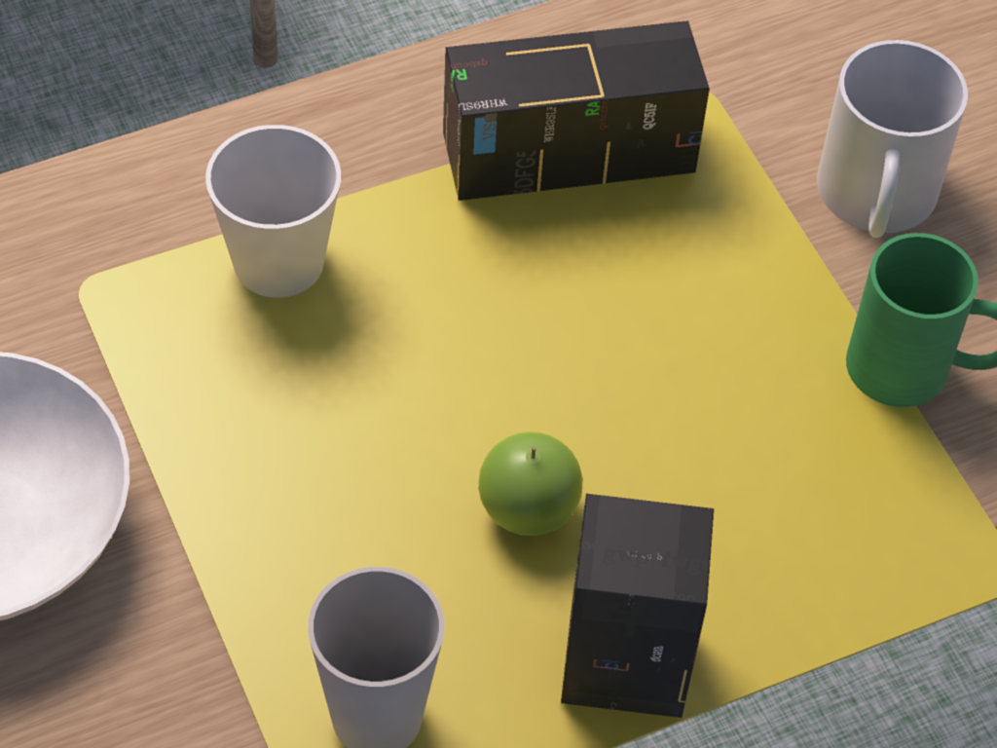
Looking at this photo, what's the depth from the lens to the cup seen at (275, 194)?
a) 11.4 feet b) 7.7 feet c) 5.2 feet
c
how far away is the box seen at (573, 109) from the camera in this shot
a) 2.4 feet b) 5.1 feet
b
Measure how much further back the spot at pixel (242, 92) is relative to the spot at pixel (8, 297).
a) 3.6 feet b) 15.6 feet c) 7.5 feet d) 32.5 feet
a
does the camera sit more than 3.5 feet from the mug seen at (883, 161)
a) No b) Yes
b
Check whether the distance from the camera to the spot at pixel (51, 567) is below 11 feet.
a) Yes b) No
a
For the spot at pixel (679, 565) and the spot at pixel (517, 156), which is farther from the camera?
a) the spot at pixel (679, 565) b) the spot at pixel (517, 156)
b
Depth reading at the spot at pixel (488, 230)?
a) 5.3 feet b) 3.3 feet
a
